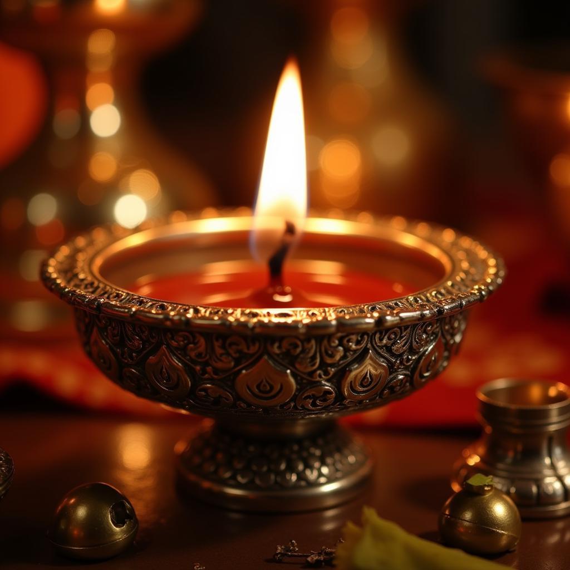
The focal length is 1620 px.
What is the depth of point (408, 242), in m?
0.346
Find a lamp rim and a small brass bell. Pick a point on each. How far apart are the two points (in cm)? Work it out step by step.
Lamp rim: at (321, 320), depth ≈ 28.7 cm
Small brass bell: at (93, 522), depth ≈ 29.6 cm
Difference in the image plane ≈ 5.6 cm
Depth difference = 29.6 − 28.7 = 0.9 cm
Straight-line distance = √(difference in the image plane² + depth difference²) = √(5.6² + 0.9²) = 5.7 cm
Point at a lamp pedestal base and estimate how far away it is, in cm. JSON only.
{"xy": [274, 465], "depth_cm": 32.5}
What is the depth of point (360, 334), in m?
0.295
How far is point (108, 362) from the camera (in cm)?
31.2
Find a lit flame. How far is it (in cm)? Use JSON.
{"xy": [282, 170], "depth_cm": 33.1}
